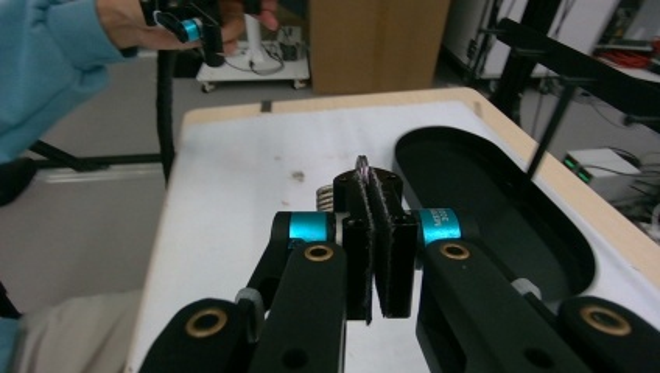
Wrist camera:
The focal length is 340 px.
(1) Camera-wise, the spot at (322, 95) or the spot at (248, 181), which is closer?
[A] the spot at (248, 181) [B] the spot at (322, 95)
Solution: [A] the spot at (248, 181)
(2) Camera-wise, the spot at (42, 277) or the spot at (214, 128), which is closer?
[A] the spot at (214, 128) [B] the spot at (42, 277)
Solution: [A] the spot at (214, 128)
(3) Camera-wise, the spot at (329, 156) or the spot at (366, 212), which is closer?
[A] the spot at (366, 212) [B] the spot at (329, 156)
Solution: [A] the spot at (366, 212)
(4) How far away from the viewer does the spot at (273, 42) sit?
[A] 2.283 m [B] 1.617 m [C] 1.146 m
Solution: [A] 2.283 m
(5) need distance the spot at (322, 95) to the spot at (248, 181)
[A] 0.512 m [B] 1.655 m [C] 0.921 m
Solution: [B] 1.655 m
